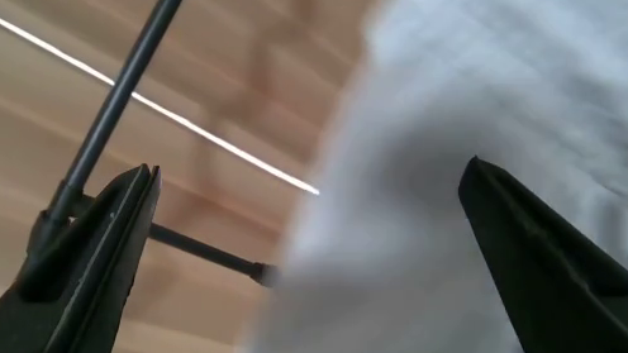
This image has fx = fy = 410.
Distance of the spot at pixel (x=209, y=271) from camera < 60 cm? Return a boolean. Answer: False
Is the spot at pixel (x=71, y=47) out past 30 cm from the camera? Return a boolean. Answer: True
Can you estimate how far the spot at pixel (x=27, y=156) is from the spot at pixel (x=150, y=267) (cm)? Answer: 27 cm.
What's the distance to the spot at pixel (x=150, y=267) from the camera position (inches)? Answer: 28 in.
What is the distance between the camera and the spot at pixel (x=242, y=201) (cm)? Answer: 78 cm.
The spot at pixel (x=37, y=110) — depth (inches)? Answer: 22 in.
